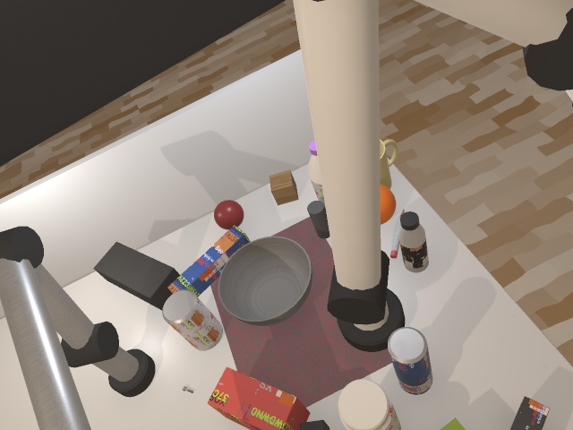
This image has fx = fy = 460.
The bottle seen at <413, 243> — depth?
772 millimetres.
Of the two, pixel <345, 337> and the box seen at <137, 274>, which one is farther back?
The box seen at <137, 274>.
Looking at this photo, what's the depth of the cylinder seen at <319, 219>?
900 millimetres.
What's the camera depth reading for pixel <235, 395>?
711 millimetres.
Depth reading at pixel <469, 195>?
1674 millimetres.
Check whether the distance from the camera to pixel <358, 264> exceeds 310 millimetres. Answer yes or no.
Yes.
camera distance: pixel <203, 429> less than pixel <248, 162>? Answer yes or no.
Yes.
